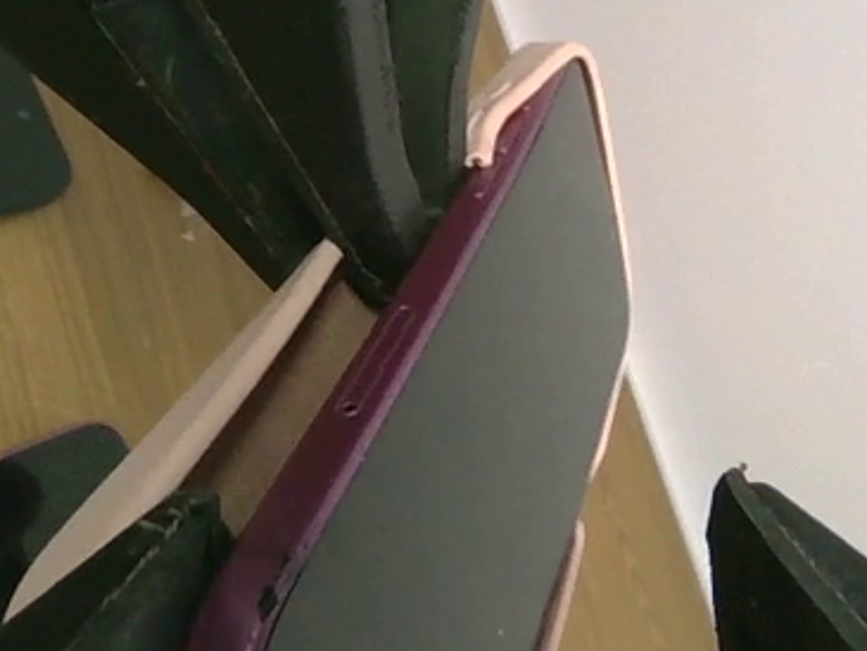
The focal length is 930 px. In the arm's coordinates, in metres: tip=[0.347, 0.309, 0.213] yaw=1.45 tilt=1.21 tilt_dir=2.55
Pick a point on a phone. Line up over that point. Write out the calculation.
Phone: pixel (454, 431)
Spot straight below the gripper: (433, 546)
Offset right in the image ≈ 0.002 m
Offset up in the image ≈ 0.013 m
Image right, in the arm's axes = (cos(yaw), sin(yaw)) = (cos(1.45), sin(1.45)) = (0.121, 0.993)
Image up, in the arm's axes = (-sin(yaw), cos(yaw)) = (-0.993, 0.121)
Move = offset right × image right + offset up × image up = 0.002 × (0.121, 0.993) + 0.013 × (-0.993, 0.121) = (-0.013, 0.004) m
New position = tip + move = (0.347, 0.309) + (-0.013, 0.004) = (0.334, 0.313) m
Length of the move = √((-0.013)² + 0.004²) = 0.014 m
Lined up to begin with (within 0.02 m)? 0.014 < 0.02, so yes
